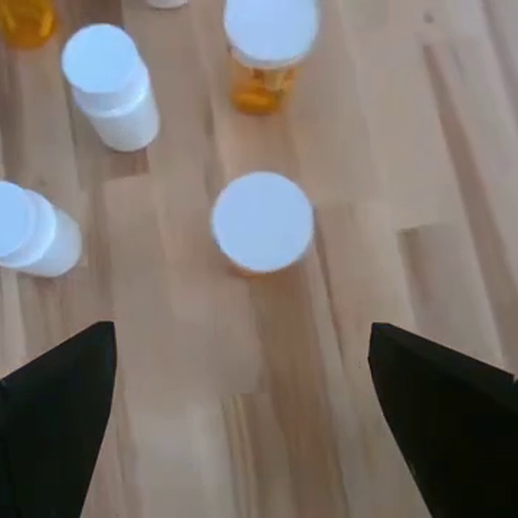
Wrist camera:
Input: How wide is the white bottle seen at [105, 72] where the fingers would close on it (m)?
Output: 0.038 meters
